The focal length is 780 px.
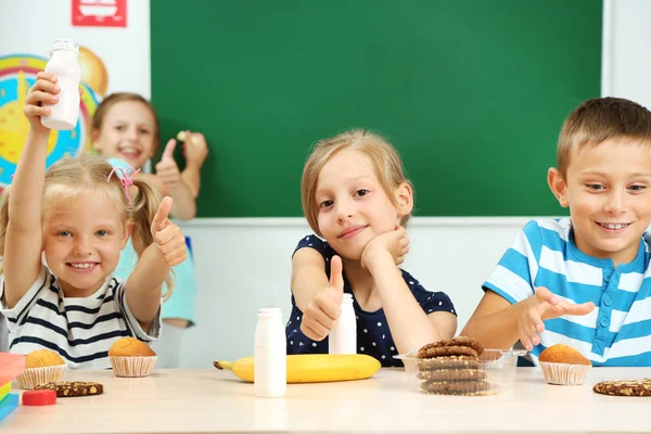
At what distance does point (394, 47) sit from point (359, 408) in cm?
261

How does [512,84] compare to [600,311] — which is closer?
[600,311]

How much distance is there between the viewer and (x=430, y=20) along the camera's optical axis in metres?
3.35

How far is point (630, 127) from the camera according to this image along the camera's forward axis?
5.46 ft

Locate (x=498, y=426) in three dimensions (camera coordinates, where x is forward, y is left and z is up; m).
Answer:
(0.81, -0.18, -0.22)

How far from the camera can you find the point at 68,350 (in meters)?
1.67

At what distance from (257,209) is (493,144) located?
1.05 m

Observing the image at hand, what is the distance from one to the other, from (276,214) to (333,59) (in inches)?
27.8

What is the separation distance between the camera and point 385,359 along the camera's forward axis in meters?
1.63

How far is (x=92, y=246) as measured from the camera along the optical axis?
174 cm

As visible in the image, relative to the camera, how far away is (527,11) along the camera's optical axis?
3350mm

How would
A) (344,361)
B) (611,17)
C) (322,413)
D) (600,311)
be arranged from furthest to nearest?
(611,17) > (600,311) > (344,361) > (322,413)

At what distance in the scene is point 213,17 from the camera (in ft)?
10.9

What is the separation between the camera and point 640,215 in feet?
5.34

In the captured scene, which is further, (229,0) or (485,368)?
(229,0)

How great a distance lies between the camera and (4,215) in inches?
72.0

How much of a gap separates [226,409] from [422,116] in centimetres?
255

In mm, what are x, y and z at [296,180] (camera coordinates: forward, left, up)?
(3344, 123, 155)

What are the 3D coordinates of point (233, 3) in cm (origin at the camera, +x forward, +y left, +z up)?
(334, 39, 91)

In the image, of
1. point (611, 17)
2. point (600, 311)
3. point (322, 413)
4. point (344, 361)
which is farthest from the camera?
point (611, 17)

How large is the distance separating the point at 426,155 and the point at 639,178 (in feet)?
5.73

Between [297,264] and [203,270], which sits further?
[203,270]

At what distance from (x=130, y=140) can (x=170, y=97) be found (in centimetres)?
26
